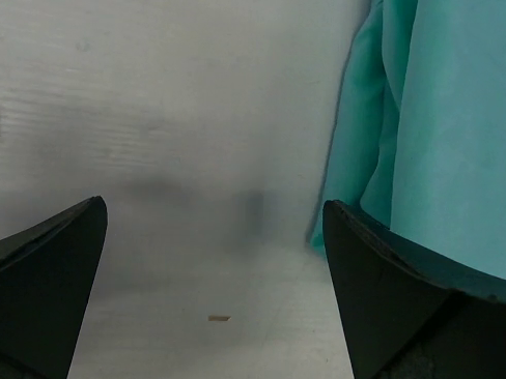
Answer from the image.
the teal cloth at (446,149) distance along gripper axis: 2.7 cm
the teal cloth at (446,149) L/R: right
